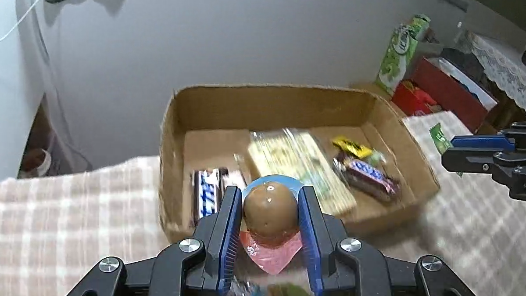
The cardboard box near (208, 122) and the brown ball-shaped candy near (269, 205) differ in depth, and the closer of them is the brown ball-shaped candy.
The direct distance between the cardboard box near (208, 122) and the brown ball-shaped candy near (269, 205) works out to 0.215m.
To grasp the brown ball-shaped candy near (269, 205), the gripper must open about 0.025m.
